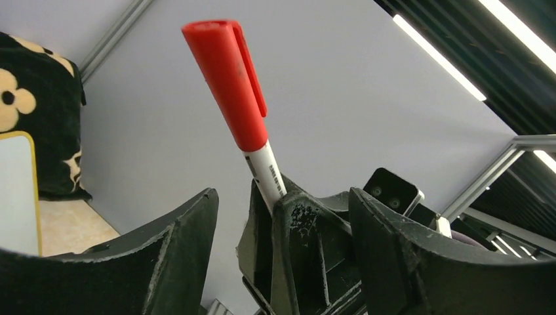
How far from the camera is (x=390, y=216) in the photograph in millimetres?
102

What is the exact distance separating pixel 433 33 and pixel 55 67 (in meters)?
2.905

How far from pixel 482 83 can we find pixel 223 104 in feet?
10.571

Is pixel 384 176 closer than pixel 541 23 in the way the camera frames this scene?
Yes

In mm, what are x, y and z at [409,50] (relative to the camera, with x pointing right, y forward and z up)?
(345, 765, 292)

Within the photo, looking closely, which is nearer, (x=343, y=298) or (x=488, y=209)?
(x=343, y=298)

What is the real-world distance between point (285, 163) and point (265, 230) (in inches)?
26.39

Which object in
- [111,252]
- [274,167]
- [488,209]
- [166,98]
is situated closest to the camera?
[111,252]

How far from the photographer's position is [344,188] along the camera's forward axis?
2.609ft

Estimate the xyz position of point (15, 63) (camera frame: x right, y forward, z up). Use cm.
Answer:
(-50.0, 52.5, 17.6)

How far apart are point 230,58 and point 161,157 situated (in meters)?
0.821

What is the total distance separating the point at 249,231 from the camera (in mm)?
139

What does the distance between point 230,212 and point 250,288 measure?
2.194 ft

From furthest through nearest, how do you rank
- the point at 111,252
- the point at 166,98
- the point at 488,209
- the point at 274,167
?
1. the point at 488,209
2. the point at 166,98
3. the point at 274,167
4. the point at 111,252

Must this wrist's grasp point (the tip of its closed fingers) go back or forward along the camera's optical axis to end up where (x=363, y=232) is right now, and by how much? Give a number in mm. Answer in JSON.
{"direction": "back", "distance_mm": 31}

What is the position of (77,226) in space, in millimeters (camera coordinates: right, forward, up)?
(-499, 681, -166)

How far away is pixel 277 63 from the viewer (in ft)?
2.583

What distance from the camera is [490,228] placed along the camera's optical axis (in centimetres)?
461.6

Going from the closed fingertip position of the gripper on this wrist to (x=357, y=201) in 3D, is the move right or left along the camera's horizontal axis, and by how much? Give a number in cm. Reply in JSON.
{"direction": "right", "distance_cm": 3.4}

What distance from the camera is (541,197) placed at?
3388 millimetres

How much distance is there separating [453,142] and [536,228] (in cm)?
460.4

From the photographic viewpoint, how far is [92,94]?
0.821m

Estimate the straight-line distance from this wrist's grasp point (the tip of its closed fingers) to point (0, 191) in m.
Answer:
0.444

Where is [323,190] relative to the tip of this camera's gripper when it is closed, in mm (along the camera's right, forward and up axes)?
(115, 649, -74)

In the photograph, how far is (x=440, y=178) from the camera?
0.779 meters

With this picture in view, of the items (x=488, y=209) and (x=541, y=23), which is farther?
(x=488, y=209)

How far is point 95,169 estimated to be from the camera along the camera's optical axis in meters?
0.833
